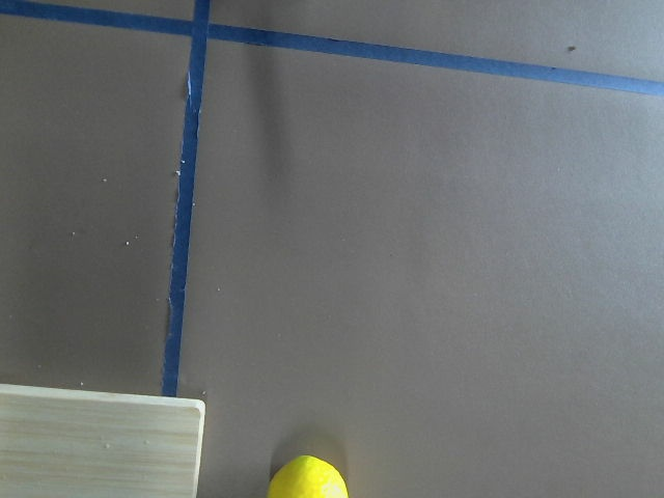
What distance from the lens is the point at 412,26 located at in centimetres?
33.3

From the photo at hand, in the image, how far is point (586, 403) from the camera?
349 mm

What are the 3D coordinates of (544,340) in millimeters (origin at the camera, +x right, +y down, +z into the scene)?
(152, 67, 345)

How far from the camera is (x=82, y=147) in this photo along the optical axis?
31.1cm

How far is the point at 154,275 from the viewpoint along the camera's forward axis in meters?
0.316

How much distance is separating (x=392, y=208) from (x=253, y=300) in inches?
4.50

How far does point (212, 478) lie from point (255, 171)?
0.681ft

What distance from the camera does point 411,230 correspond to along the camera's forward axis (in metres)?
0.334

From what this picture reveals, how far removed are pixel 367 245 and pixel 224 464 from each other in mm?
176

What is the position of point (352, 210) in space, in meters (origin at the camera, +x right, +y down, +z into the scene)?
(0.013, -0.026, 0.330)

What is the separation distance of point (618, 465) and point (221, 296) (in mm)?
314

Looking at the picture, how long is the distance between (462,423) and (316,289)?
0.461 feet

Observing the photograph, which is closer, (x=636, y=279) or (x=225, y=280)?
(x=225, y=280)

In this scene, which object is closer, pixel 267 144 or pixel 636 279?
pixel 267 144

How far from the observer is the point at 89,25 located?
0.311 meters

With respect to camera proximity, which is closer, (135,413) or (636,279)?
(135,413)

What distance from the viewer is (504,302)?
34.2cm

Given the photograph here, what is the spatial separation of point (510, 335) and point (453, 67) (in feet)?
0.635

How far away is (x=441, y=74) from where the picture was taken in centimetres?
33.6

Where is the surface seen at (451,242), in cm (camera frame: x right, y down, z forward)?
(8.3, -0.4, 33.7)

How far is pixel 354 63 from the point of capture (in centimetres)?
32.9
